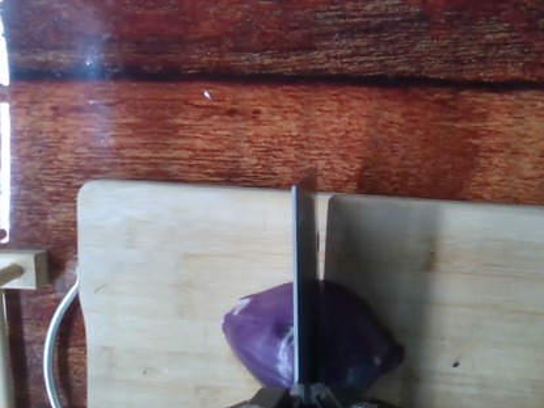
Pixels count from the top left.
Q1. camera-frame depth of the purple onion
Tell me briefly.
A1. The purple onion is at a depth of 301 mm.

